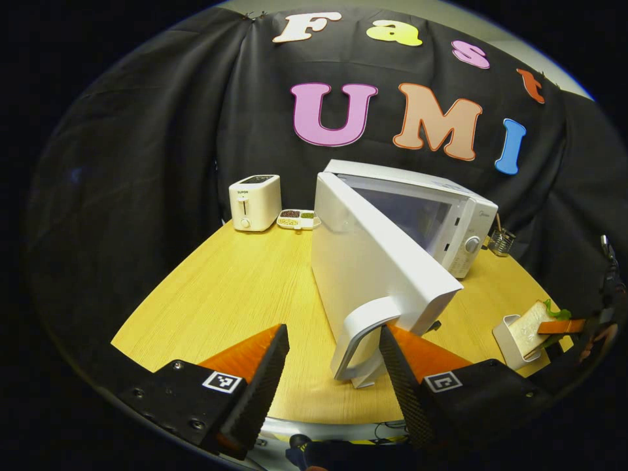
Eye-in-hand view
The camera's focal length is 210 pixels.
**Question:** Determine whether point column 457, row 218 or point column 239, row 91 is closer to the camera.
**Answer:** point column 457, row 218

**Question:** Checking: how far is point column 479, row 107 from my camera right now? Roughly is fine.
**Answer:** 46 centimeters

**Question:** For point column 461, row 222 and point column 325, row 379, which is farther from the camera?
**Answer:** point column 461, row 222

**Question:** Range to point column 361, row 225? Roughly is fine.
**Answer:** 18 centimeters

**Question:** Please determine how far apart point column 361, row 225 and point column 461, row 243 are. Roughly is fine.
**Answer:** 37 centimeters

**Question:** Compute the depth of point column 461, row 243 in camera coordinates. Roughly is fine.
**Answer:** 39 centimeters

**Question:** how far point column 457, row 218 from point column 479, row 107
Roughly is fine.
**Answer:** 61 centimeters

